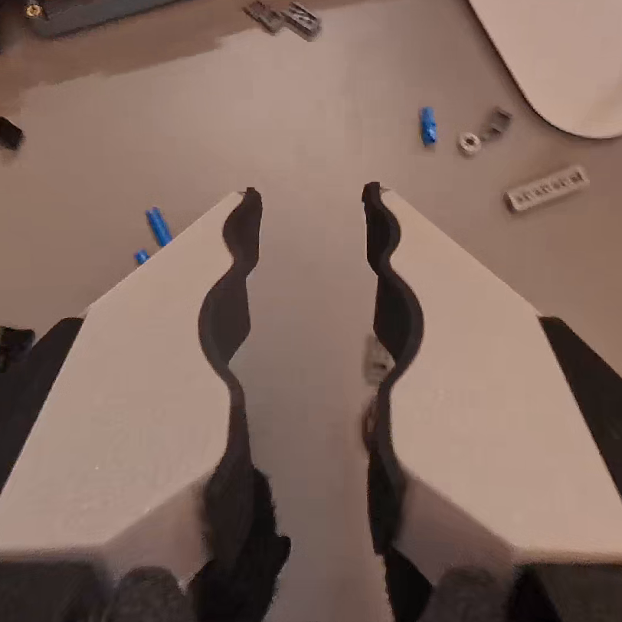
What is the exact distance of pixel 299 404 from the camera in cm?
22.2

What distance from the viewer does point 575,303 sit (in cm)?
23.2

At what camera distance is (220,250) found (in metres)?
0.108

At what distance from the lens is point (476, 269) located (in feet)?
0.343

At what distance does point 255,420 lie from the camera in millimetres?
221

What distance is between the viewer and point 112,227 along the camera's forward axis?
23.2 cm

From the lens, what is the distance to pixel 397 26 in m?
0.252
